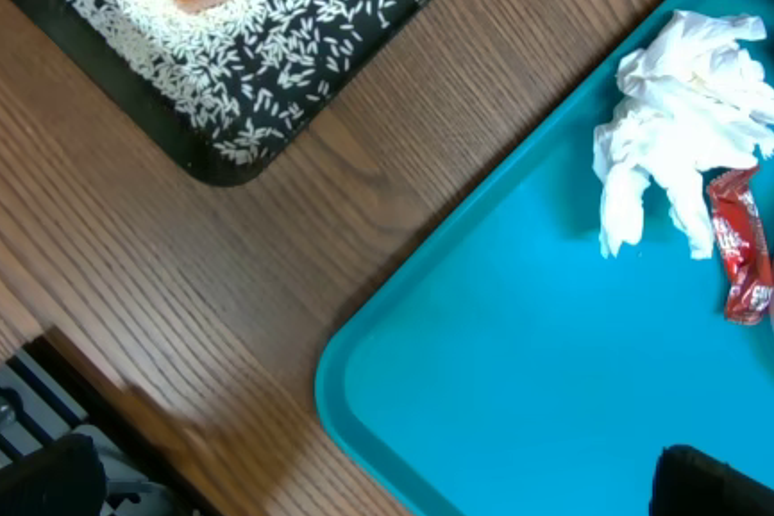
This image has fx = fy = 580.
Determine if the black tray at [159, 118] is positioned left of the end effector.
yes

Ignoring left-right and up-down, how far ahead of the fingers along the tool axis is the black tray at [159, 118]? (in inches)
9.0 inches

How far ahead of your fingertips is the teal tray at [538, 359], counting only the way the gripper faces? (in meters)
0.193 meters

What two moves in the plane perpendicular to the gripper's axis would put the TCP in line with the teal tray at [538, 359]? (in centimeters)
right 8.8 centimeters; down 11.7 centimeters

